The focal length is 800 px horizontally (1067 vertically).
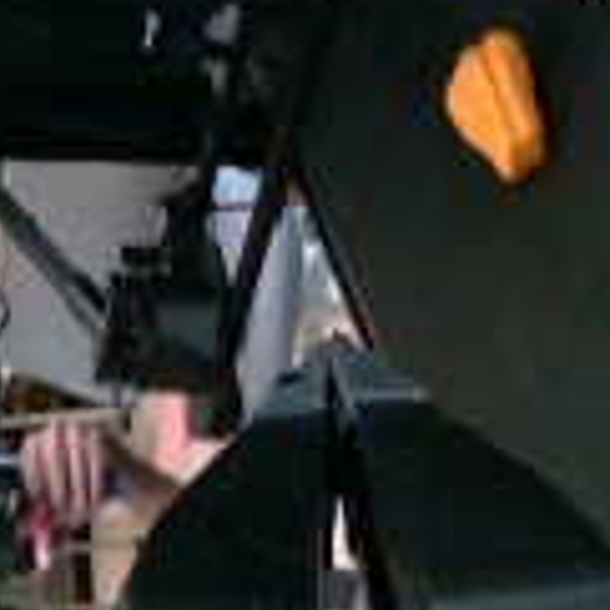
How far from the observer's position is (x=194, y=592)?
76 mm

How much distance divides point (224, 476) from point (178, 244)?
76.9cm

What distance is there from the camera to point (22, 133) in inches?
34.91

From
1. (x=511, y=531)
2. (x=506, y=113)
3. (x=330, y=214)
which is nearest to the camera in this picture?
(x=511, y=531)

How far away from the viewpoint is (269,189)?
30.77 inches

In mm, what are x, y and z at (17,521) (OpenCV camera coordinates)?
(-269, 152, 740)

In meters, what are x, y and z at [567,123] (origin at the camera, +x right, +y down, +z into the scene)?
(0.146, -0.076, 0.440)

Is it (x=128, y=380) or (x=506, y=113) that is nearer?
(x=506, y=113)

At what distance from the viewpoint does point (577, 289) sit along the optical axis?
427mm

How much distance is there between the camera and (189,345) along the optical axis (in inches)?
32.00

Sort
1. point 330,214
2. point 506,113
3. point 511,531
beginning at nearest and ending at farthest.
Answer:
point 511,531 → point 506,113 → point 330,214

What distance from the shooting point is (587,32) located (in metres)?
0.432

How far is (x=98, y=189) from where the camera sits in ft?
3.957

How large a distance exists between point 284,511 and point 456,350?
441 mm

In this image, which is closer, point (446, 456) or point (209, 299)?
point (446, 456)

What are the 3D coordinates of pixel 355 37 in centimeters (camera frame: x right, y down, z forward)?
(4.2, -16.9, 66.5)

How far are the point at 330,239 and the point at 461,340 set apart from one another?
197 millimetres

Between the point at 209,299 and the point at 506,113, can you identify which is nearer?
the point at 506,113

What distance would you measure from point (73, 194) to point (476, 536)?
1172mm

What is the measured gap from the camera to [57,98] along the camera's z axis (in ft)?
2.916

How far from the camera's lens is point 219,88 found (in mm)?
880

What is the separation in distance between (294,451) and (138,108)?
0.874 m
